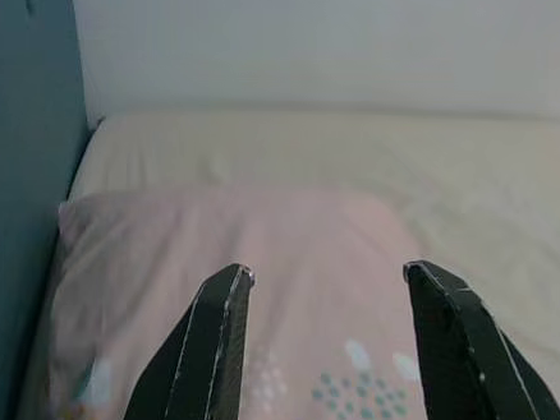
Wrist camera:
Q: Is it the point at (88, 32) or the point at (556, 143) that's closer to the camera?
A: the point at (88, 32)
Q: Is it the point at (495, 289) or the point at (155, 98) that's closer to the camera?
A: the point at (495, 289)
Q: Is it the point at (308, 391) or the point at (133, 87) that's closer to the camera?
A: the point at (308, 391)
Q: Tell me the distance from the viewpoint to the point at (472, 156). Report lengths in metres.
A: around 0.855 meters
Q: How far off is the point at (88, 32) from the point at (155, 98) (metres)?
A: around 0.142 meters
Q: Estimate the real-world distance between the point at (556, 143) and the point at (308, 391). Report lengths in metres.
A: around 0.801 meters
Q: distance the point at (133, 87) and the point at (495, 289)
Report lengths in metres.
A: around 0.614 meters
